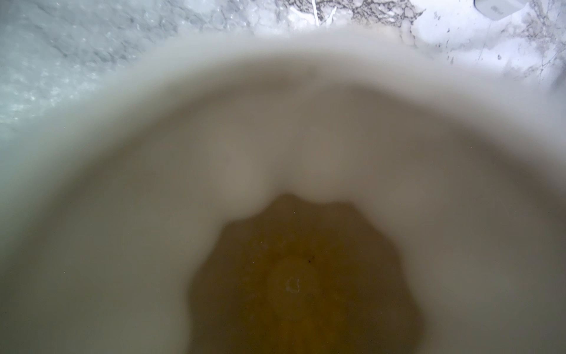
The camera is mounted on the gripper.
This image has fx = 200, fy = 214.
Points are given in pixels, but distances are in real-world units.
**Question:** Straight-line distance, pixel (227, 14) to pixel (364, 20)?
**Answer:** 12.5cm

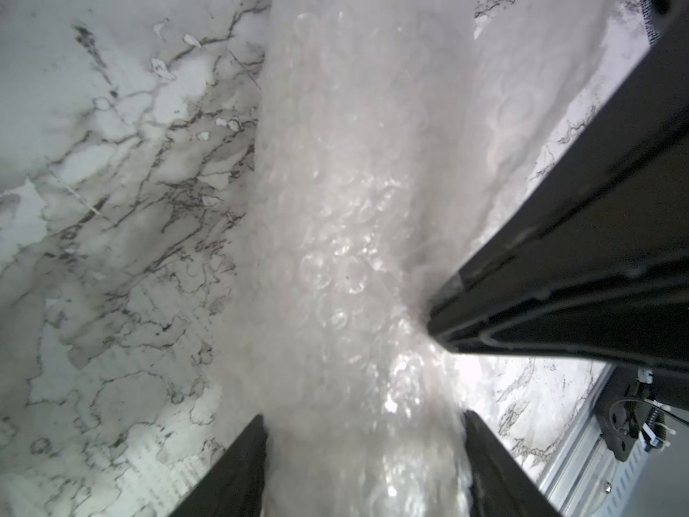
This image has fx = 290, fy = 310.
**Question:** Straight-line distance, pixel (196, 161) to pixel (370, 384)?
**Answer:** 10.8cm

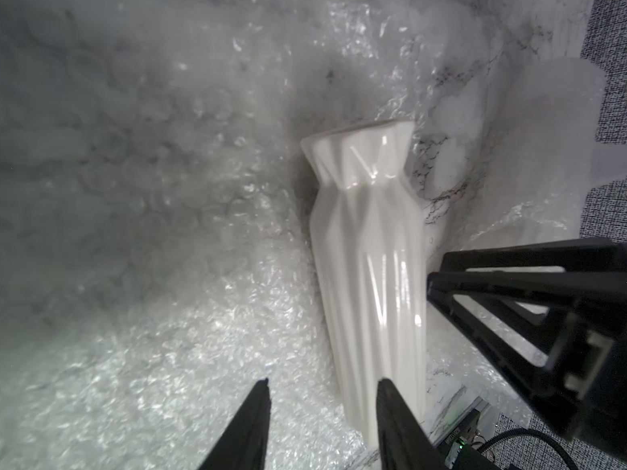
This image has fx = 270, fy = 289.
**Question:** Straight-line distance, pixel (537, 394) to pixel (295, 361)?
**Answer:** 12.3cm

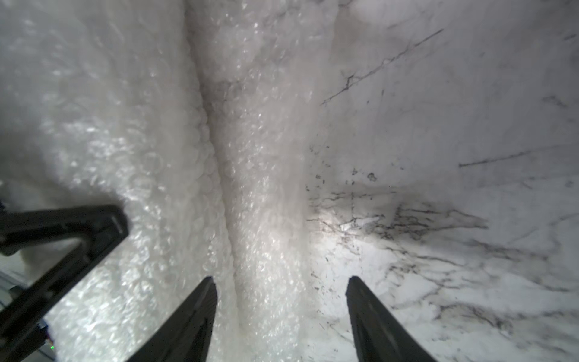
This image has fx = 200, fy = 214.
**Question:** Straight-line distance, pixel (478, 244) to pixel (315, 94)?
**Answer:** 11.0cm

